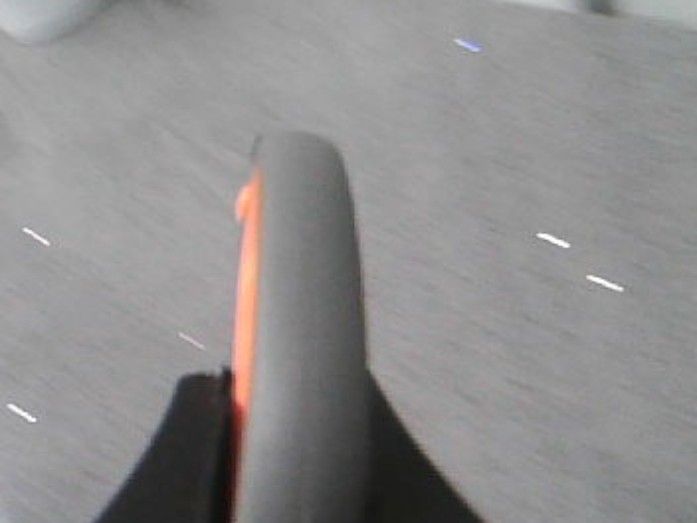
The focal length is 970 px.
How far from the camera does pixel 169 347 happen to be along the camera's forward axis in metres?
0.606

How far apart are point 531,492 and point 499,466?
0.066 ft

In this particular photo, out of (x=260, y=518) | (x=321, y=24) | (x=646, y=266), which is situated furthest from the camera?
(x=321, y=24)

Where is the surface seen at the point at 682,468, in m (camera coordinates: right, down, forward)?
(0.141, 0.087, 0.438)

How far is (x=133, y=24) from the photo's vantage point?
98.9 centimetres

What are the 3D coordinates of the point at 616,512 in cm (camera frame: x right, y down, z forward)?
(11.3, 10.5, 43.5)

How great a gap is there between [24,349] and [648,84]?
44.4cm

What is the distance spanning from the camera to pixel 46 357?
64.2cm

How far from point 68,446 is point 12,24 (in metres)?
0.620

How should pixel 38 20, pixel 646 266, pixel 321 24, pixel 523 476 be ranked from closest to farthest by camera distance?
pixel 523 476, pixel 646 266, pixel 321 24, pixel 38 20

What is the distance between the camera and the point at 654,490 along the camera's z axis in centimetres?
43.5

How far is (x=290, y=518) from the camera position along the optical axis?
0.253ft

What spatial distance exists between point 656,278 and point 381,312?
14.8 cm

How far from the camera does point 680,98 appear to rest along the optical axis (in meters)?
0.599

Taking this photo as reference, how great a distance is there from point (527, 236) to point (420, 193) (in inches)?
3.39

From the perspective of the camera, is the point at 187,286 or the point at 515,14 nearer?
the point at 187,286

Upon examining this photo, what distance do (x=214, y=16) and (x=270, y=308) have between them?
0.884m

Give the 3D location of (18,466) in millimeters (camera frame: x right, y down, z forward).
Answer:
(-197, 122, 579)

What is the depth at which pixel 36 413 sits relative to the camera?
0.608 m

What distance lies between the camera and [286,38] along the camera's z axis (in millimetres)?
839

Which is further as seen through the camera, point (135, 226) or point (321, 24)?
point (321, 24)

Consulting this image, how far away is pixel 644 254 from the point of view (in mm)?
525
